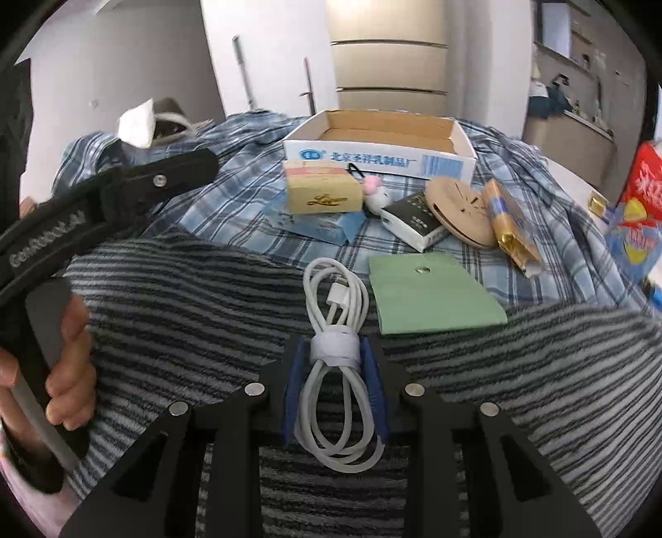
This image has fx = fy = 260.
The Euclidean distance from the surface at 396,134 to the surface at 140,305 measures 17.4 inches.
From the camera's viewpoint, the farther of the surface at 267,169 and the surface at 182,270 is the surface at 267,169.
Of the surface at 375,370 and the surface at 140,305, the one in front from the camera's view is the surface at 375,370.
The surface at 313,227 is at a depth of 8.2 inches.
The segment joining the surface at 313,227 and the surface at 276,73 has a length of 68.4 inches.
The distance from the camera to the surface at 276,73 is 50.5 inches.
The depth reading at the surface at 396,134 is 15.2 inches.
